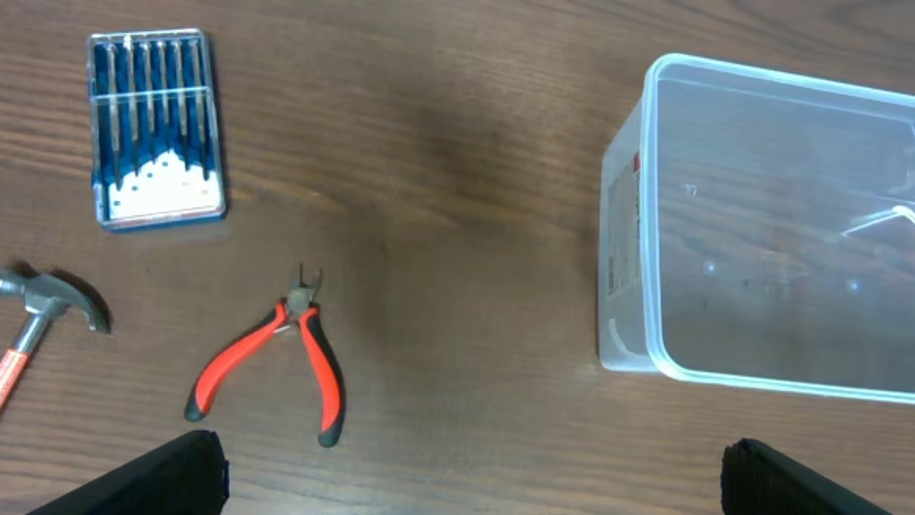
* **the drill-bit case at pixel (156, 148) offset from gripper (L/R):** Left by 204 mm.
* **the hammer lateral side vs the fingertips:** Left.
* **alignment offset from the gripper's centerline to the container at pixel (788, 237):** Right by 236 mm, down by 66 mm.
